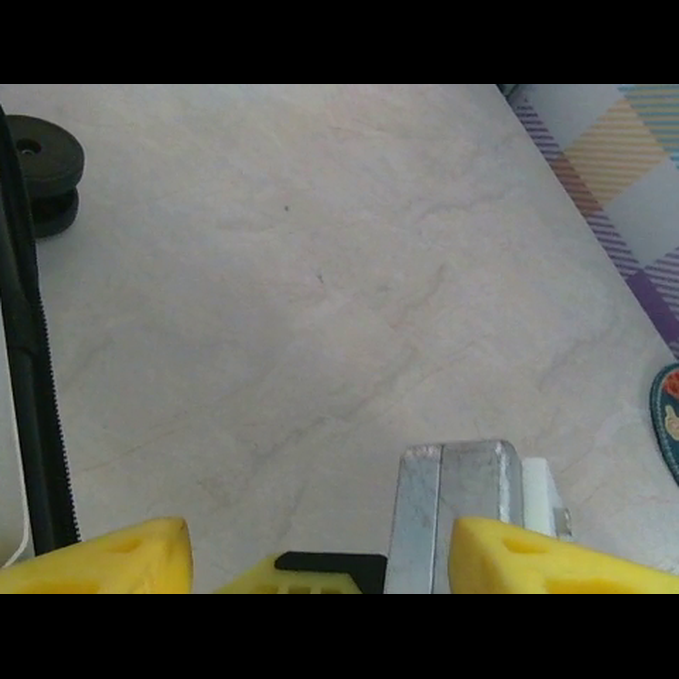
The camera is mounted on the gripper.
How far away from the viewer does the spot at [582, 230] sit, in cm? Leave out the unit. 60.2
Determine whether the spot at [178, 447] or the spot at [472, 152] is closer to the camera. spot at [178, 447]
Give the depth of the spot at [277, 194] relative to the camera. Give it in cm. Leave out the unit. 41.9
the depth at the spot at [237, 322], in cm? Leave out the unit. 35.1
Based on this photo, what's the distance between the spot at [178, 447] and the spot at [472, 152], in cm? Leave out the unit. 43.4
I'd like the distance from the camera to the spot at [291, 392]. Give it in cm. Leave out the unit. 34.6
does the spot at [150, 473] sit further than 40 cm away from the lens No
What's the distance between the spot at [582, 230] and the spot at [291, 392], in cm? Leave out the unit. 41.4
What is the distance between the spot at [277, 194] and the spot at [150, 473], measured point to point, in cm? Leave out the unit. 23.0
